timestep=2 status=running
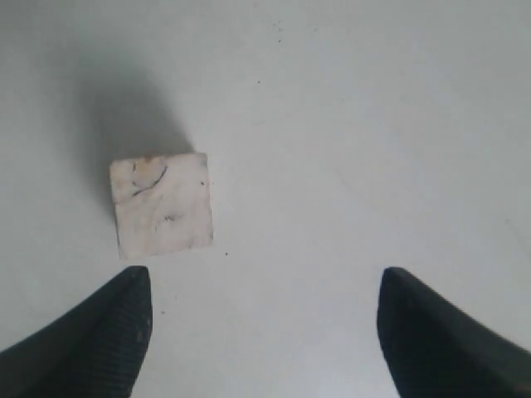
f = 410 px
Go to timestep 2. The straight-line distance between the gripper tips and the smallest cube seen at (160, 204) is 68 millimeters.
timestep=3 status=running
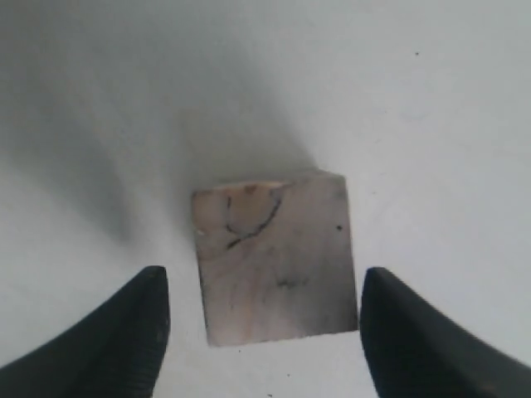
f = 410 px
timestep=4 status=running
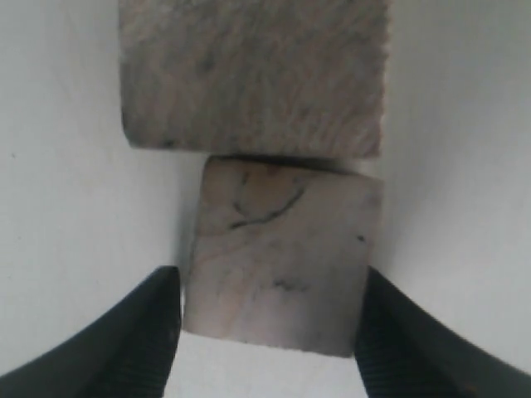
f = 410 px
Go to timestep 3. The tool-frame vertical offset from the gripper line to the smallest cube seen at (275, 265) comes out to 17 millimeters up.
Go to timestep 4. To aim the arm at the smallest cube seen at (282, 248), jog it 4 millimeters right and 30 millimeters up.
